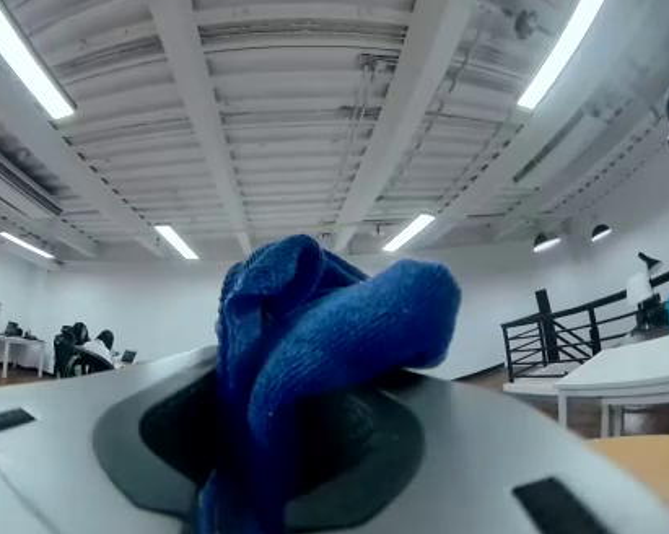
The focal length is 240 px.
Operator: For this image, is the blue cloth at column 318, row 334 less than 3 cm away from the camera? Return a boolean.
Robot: false
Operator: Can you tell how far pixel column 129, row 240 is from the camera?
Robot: 345 cm
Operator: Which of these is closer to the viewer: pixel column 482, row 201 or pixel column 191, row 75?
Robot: pixel column 191, row 75
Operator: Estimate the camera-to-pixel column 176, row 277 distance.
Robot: 358 cm
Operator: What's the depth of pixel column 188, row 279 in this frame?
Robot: 362 cm
